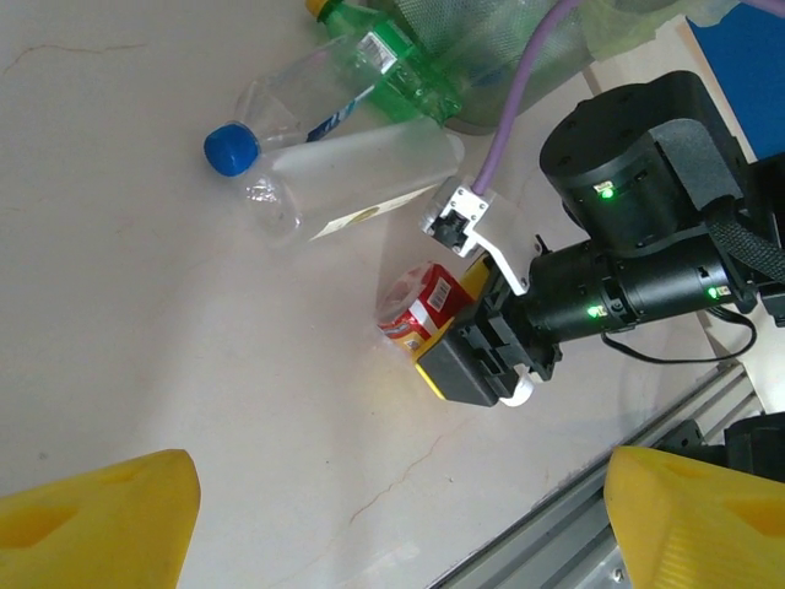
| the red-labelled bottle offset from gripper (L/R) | Right: 10 millimeters |
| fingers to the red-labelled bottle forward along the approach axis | 223 millimeters |
